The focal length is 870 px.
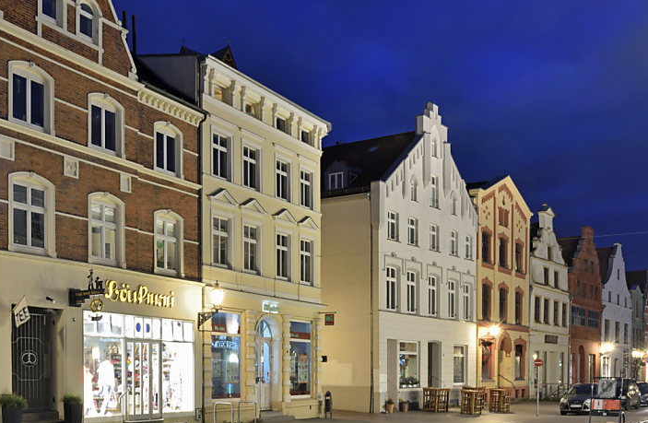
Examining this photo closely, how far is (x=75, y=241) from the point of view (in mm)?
22681

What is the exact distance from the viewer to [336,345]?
3862 cm

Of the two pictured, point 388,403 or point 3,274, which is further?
point 388,403

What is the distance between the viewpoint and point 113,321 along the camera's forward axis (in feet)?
78.3

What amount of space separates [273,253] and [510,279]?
76.3 ft

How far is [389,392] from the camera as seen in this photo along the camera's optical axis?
126 feet

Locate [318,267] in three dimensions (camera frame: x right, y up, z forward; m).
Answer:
(-0.21, -2.20, 34.22)

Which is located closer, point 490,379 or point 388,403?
point 388,403

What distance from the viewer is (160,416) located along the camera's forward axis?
2515cm

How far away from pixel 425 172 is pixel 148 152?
19.3 metres

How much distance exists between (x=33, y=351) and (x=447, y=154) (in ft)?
89.2

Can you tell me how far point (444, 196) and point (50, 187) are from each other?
2540cm

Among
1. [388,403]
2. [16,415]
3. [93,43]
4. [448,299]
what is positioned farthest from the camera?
[448,299]

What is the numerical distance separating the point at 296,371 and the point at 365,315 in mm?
6117

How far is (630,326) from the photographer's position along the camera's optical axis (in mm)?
75922

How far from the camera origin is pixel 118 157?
24.4 metres

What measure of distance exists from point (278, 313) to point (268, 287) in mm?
1084

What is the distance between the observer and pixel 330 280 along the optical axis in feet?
129

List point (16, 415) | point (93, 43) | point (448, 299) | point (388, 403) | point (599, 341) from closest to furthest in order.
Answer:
point (16, 415) < point (93, 43) < point (388, 403) < point (448, 299) < point (599, 341)

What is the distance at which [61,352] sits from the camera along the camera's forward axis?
72.2 feet

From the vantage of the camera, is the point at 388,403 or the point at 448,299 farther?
the point at 448,299

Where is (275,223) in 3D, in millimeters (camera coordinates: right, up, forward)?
(-1745, -428, 31409)

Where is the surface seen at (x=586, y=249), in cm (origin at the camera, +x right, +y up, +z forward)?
(1995, -288, 6517)
